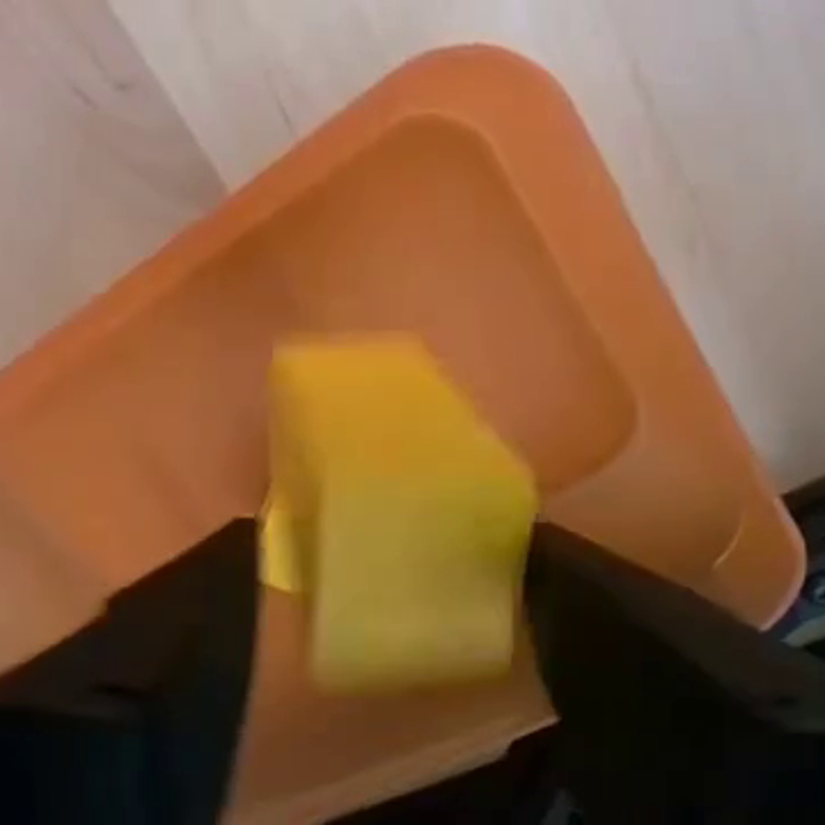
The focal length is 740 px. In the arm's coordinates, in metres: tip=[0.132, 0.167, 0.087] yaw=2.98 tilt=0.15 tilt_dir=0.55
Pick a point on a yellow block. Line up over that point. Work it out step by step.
Yellow block: at (395, 516)
Spot straight below the gripper: (403, 543)
Offset right in the picture ≈ -0.002 m
Offset up in the picture ≈ 0.010 m
Picture right, in the arm's axes = (cos(yaw), sin(yaw)) = (cos(2.98), sin(2.98)) = (-0.987, 0.161)
Picture up, in the arm's axes = (-sin(yaw), cos(yaw)) = (-0.161, -0.987)
Move = offset right * picture right + offset up * picture up = -0.002 * (-0.987, 0.161) + 0.010 * (-0.161, -0.987) = (0.000, -0.010) m
Goal = tip + move = (0.132, 0.167) + (0.000, -0.010) = (0.132, 0.157) m
Length of the move = sqrt(0.000^2 + (-0.010)^2) = 0.010 m
Lined up before the move (within 0.02 m)? 0.010 < 0.02, so yes
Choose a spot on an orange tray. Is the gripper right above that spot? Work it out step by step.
Orange tray: at (53, 528)
Spot straight below the gripper: (403, 543)
Offset right in the picture ≈ -0.108 m
Offset up in the picture ≈ -0.068 m (measured parallel to the ground, though from here the point appears above the landing spot)
Picture right, in the arm's axes = (cos(yaw), sin(yaw)) = (cos(2.98), sin(2.98)) = (-0.987, 0.161)
Picture up, in the arm's axes = (-sin(yaw), cos(yaw)) = (-0.161, -0.987)
Move = offset right * picture right + offset up * picture up = -0.108 * (-0.987, 0.161) + (-0.068) * (-0.161, -0.987) = (0.118, 0.050) m
Goal = tip + move = (0.132, 0.167) + (0.118, 0.050) = (0.250, 0.217) m
Length of the move = sqrt(0.118^2 + 0.050^2) = 0.128 m
Lined up (within 0.02 m)? 0.128 >= 0.02, so no
